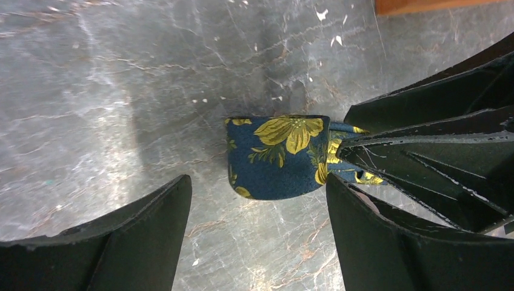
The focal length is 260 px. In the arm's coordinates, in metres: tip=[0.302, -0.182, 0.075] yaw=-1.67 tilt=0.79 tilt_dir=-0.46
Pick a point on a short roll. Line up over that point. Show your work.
Short roll: pixel (279, 157)
Going straight down, the gripper lands at: (257, 178)
Gap right in the image ≈ 0.011 m
Gap up in the image ≈ 0.013 m
Image right, in the arm's axes = (cos(yaw), sin(yaw)) = (cos(-1.67), sin(-1.67)) = (-0.099, -0.995)
Image up, in the arm's axes = (-sin(yaw), cos(yaw)) = (0.995, -0.099)
Move = gap right × image right + gap up × image up = 0.011 × (-0.099, -0.995) + 0.013 × (0.995, -0.099) = (0.012, -0.012) m
New position = tip + move = (0.302, -0.182) + (0.012, -0.012) = (0.314, -0.194) m
Length of the move = √(0.012² + (-0.012)²) = 0.017 m
Already lined up (within 0.02 m)? 0.017 < 0.02, so yes
